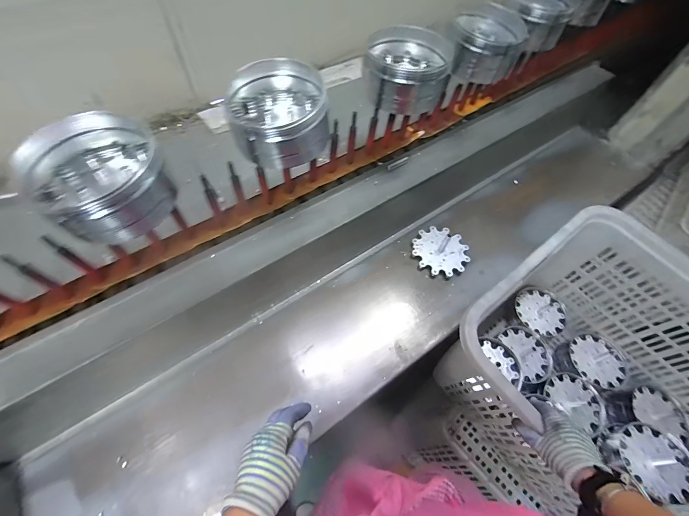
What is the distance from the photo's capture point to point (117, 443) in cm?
59.6

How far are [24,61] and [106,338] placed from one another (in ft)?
1.82

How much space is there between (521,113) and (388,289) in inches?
26.60

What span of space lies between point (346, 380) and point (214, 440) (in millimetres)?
286

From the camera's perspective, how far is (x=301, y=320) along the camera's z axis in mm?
734

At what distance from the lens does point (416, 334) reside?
0.75 meters

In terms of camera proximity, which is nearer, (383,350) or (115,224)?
(115,224)

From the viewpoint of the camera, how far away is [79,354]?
0.54 meters

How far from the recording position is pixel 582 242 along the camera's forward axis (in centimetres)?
106.4

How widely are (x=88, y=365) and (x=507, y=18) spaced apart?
42.95 inches

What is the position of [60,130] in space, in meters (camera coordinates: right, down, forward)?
(-0.350, -0.157, 0.392)

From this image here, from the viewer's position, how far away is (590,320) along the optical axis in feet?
3.52

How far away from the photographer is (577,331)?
3.679ft

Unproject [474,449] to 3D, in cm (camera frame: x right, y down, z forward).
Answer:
(36.9, 54.6, 90.4)

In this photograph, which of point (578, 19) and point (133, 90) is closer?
point (133, 90)

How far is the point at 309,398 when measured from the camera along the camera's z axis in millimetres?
667

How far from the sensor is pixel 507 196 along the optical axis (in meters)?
1.03

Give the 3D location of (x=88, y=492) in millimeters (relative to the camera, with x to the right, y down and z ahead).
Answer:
(-452, 414, 559)

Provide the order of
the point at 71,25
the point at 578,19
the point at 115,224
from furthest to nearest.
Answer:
the point at 578,19 > the point at 71,25 > the point at 115,224

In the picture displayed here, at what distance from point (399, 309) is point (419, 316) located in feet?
0.18

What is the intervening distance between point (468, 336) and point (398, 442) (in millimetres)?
851

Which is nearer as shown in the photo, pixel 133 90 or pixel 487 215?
pixel 133 90

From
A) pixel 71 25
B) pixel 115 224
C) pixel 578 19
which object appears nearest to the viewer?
pixel 115 224
